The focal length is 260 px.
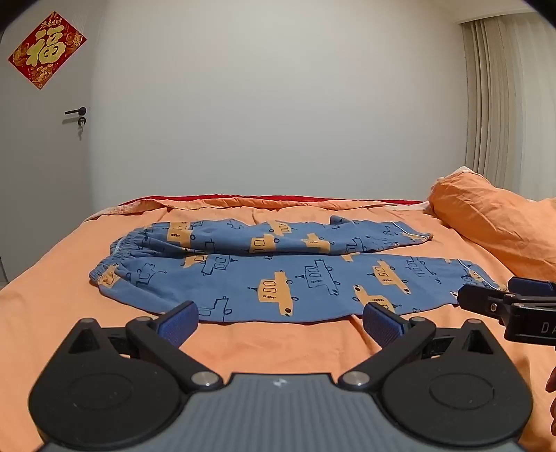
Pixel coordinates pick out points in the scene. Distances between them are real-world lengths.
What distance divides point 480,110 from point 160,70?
2699 millimetres

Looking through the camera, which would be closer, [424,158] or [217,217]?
[217,217]

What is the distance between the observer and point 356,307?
0.966ft

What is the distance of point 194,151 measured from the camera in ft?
4.709

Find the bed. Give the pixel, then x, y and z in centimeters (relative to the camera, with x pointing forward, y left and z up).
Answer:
(278, 351), at (23.0, 0.4, -10.4)

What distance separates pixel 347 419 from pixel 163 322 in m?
0.082

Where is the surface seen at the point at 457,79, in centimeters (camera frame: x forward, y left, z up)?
(168.6, -169.0, 156.6)

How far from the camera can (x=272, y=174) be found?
1.619m

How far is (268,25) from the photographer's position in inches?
48.42

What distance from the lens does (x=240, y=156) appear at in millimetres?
1524

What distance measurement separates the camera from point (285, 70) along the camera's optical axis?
1.382 m

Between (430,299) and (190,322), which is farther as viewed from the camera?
(430,299)

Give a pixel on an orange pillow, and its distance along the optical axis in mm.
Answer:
(497,226), 433 mm

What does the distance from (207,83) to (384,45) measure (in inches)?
53.88

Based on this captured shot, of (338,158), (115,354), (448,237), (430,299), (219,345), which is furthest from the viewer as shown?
(338,158)

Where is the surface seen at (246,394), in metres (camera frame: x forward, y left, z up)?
(0.053, 0.009, -0.036)

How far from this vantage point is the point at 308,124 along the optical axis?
155.7cm

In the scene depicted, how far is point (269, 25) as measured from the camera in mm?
1231

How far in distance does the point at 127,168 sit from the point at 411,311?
5.381 ft
